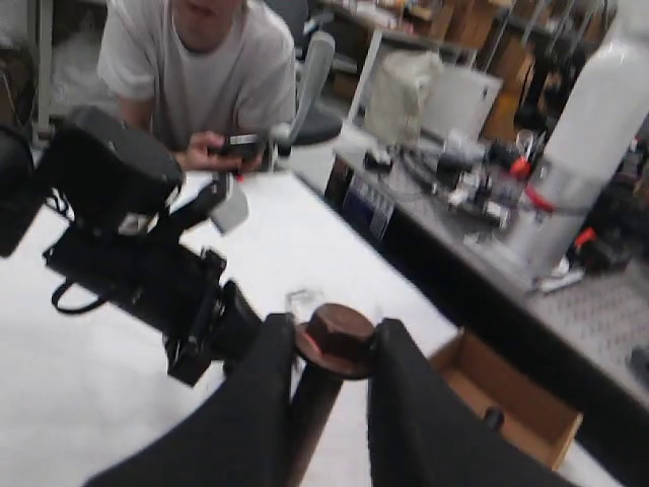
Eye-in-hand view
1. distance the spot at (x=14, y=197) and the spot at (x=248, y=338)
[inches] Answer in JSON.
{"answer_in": 7.0}
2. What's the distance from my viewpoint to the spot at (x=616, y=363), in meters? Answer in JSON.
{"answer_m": 0.583}
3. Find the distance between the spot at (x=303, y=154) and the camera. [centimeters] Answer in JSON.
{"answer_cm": 198.5}
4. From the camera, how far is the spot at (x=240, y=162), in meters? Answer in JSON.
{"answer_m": 0.842}
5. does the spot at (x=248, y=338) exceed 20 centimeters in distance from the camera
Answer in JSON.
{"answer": true}
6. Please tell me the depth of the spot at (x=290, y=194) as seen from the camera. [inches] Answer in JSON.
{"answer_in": 33.9}
